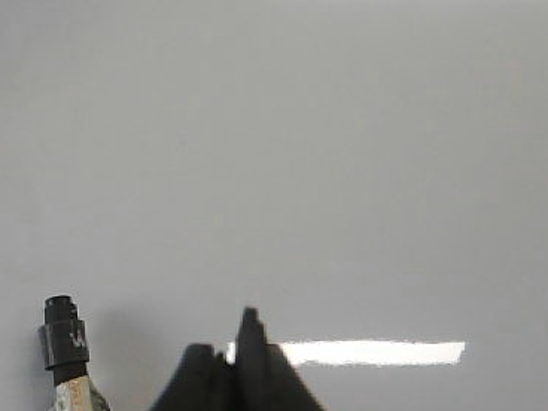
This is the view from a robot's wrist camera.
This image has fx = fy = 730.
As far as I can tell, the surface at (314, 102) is 422 millimeters from the camera.
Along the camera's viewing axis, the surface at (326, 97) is 423 millimeters out.
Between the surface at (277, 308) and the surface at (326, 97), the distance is 126 millimeters.
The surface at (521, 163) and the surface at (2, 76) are 296 millimeters apart.
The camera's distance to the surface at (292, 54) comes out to 428 millimeters.
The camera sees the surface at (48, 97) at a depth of 402 millimeters.
